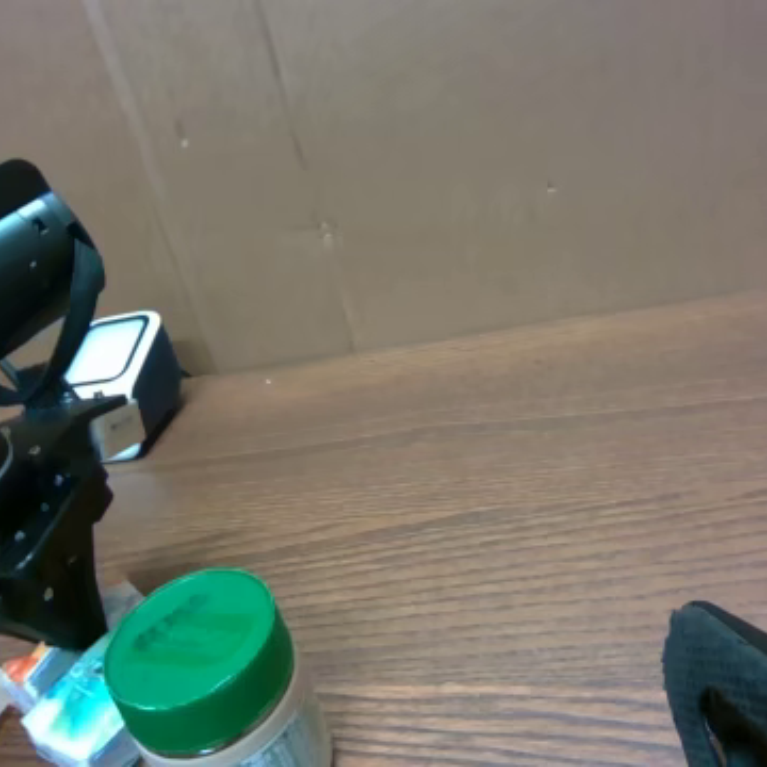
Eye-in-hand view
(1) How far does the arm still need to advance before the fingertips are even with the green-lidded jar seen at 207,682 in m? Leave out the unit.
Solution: 0.094
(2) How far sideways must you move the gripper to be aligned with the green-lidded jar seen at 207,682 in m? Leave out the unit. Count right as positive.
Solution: -0.043
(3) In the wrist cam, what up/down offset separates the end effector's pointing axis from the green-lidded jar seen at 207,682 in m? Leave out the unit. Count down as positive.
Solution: 0.115
